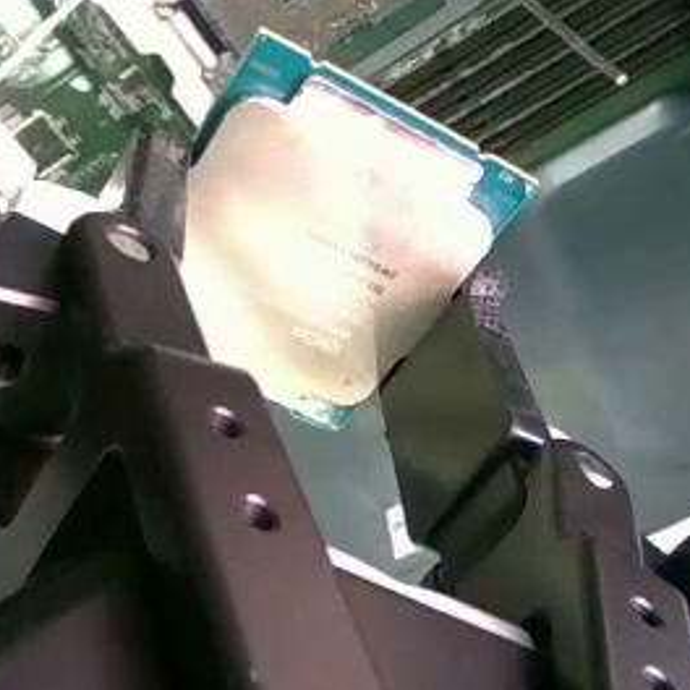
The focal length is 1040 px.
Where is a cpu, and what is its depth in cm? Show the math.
Location: (348, 244)
Opposite edges: (189, 166), (441, 310)
Span in the image = sqrt((441 - 189)^2 + (310 - 166)^2) = 290 px
True span ≈ 4.3 cm
Distance from the camera = focal length * true span / span in the image = 1040 * 4.3 / 290 = 15.4 cm
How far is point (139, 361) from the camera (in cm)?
8.9
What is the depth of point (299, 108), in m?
0.135
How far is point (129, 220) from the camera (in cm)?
11.5
